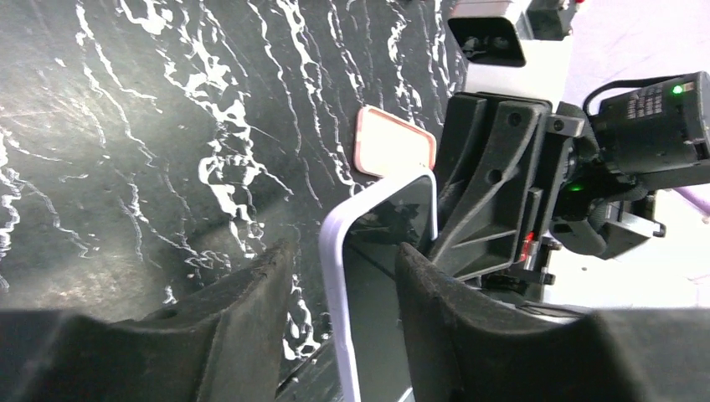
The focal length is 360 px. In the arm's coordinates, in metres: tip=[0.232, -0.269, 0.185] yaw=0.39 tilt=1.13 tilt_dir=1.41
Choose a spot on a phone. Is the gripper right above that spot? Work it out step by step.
Phone: at (385, 218)
Going straight down, the gripper lands at: (342, 247)
Offset right in the image: about 0.023 m
Offset up in the image: about 0.012 m
Image right, in the arm's axes = (cos(yaw), sin(yaw)) = (cos(0.39), sin(0.39)) = (0.925, 0.380)
Image up, in the arm's axes = (-sin(yaw), cos(yaw)) = (-0.380, 0.925)
Move = offset right * image right + offset up * image up = 0.023 * (0.925, 0.380) + 0.012 * (-0.380, 0.925) = (0.017, 0.020) m
Target = tip + move = (0.232, -0.269) + (0.017, 0.020) = (0.249, -0.249) m
Length of the move = sqrt(0.017^2 + 0.020^2) = 0.026 m
Lined up (within 0.02 m)? 0.026 >= 0.02, so no
